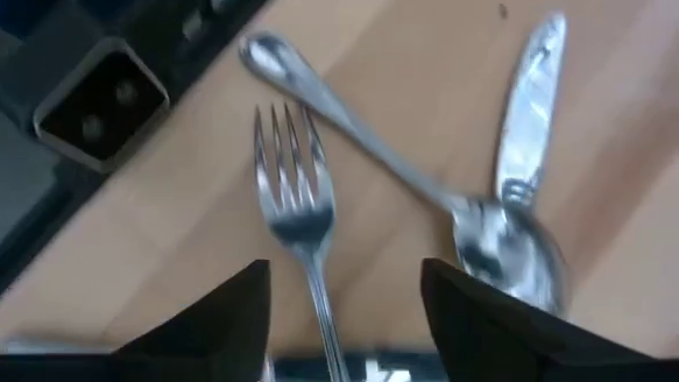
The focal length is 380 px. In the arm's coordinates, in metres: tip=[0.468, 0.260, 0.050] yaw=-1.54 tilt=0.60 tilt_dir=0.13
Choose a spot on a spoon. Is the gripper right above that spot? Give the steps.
Spoon: pixel (493, 237)
Spot straight below the gripper: (341, 281)
Offset right in the picture ≈ 0.062 m
Offset up in the picture ≈ 0.017 m
Picture right, in the arm's axes = (cos(yaw), sin(yaw)) = (cos(-1.54), sin(-1.54)) = (0.031, -1.000)
Picture up, in the arm's axes = (-sin(yaw), cos(yaw)) = (1.000, 0.031)
Move = offset right × picture right + offset up × picture up = 0.062 × (0.031, -1.000) + 0.017 × (1.000, 0.031) = (0.019, -0.061) m
Target = tip + move = (0.468, 0.260) + (0.019, -0.061) = (0.487, 0.199) m
Distance to move = √(0.019² + (-0.061)²) = 0.064 m
Lined up (within 0.02 m)? 0.064 ≥ 0.02, so no
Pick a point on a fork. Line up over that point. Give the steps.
Fork: pixel (301, 220)
Spot straight below the gripper: (341, 281)
Offset right in the picture ≈ -0.015 m
Offset up in the picture ≈ 0.024 m
Picture right, in the arm's axes = (cos(yaw), sin(yaw)) = (cos(-1.54), sin(-1.54)) = (0.031, -1.000)
Picture up, in the arm's axes = (-sin(yaw), cos(yaw)) = (1.000, 0.031)
Move = offset right × picture right + offset up × picture up = -0.015 × (0.031, -1.000) + 0.024 × (1.000, 0.031) = (0.024, 0.016) m
Target = tip + move = (0.468, 0.260) + (0.024, 0.016) = (0.492, 0.276) m
Distance to move = √(0.024² + 0.016²) = 0.029 m
Lined up to begin with (within 0.02 m)? 0.029 ≥ 0.02, so no
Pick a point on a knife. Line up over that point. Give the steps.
Knife: pixel (530, 98)
Spot straight below the gripper: (341, 281)
Offset right in the picture ≈ 0.082 m
Offset up in the picture ≈ 0.077 m
Picture right, in the arm's axes = (cos(yaw), sin(yaw)) = (cos(-1.54), sin(-1.54)) = (0.031, -1.000)
Picture up, in the arm's axes = (-sin(yaw), cos(yaw)) = (1.000, 0.031)
Move = offset right × picture right + offset up × picture up = 0.082 × (0.031, -1.000) + 0.077 × (1.000, 0.031) = (0.080, -0.080) m
Target = tip + move = (0.468, 0.260) + (0.080, -0.080) = (0.548, 0.180) m
Distance to move = √(0.080² + (-0.080)²) = 0.113 m
Lined up to begin with (within 0.02 m)? 0.113 ≥ 0.02, so no
